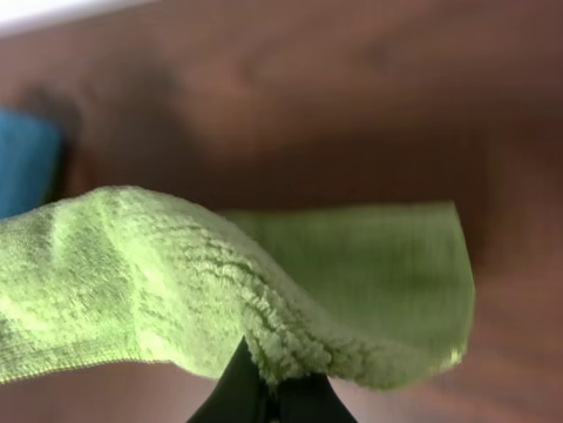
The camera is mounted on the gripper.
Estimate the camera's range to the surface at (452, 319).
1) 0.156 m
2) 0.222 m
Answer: 2
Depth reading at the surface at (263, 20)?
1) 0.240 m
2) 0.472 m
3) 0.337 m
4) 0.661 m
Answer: 3
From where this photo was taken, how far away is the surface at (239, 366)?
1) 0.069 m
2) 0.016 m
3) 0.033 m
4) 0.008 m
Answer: 1
